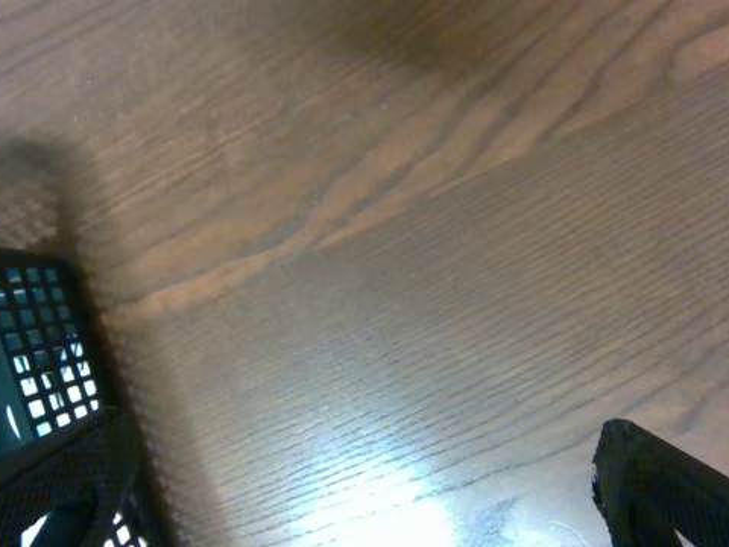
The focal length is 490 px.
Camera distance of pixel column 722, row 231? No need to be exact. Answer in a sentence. Pixel column 722, row 231 sits about 0.27 m away.
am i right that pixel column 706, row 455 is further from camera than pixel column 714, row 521 Yes
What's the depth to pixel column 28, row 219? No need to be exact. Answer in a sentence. I'd say 0.32 m.
